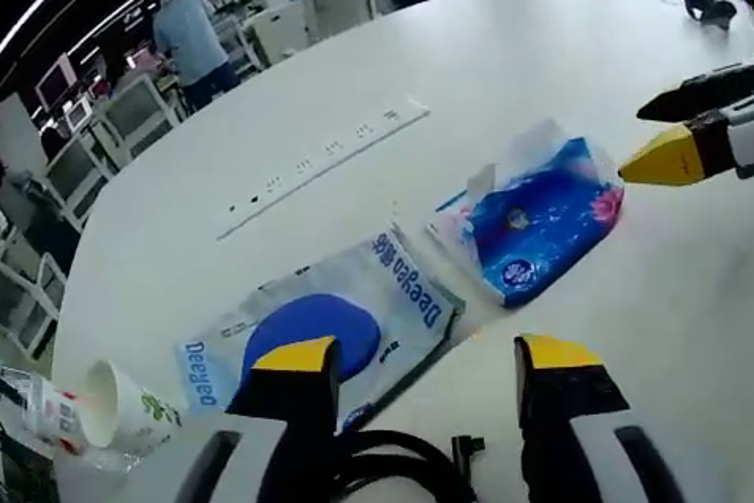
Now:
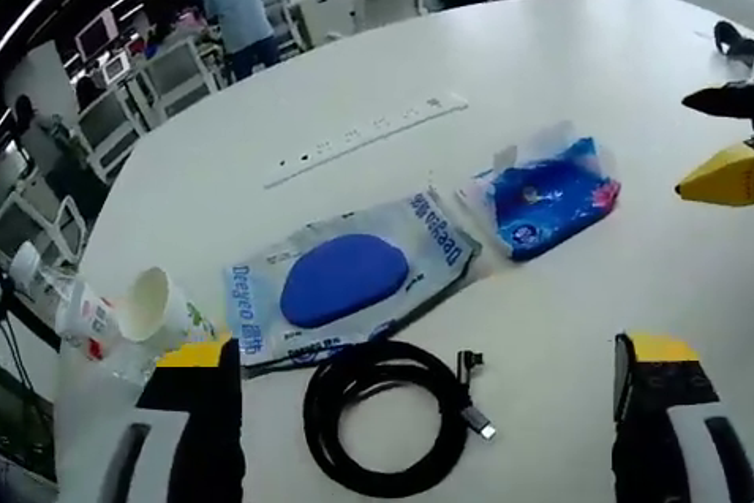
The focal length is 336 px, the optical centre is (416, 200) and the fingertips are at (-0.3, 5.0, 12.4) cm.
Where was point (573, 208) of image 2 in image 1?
[570, 227]
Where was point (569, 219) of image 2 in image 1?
[568, 242]
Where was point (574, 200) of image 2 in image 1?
[571, 217]
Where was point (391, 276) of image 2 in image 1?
[360, 345]
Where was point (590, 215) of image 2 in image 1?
[592, 234]
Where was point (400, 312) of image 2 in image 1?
[376, 393]
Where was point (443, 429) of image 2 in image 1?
out of view
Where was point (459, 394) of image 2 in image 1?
[459, 489]
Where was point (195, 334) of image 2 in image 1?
[159, 429]
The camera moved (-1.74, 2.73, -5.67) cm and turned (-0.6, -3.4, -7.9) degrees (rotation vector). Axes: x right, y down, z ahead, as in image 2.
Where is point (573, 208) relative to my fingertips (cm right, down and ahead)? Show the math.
In image 1: (570, 227)
Lens distortion: too large to triangulate
Depth by eye ~ 27.3 cm
Right of the camera ~ 13.8 cm
Down from the camera ~ 0.7 cm
Offset = (right, down, depth) - fingertips = (13.8, 0.7, 27.3) - (-0.3, 5.0, 12.4) = (14.1, -4.3, 14.9) cm
Would closing now pinch that exact spot? no
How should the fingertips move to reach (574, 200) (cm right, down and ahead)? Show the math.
In image 1: (571, 217)
Lens distortion: too large to triangulate
Depth by eye ~ 27.8 cm
Right of the camera ~ 14.2 cm
Down from the camera ~ 0.0 cm
Offset = (right, down, depth) - fingertips = (14.2, 0.0, 27.8) - (-0.3, 5.0, 12.4) = (14.5, -5.0, 15.4) cm
Would closing now pinch that exact spot? no
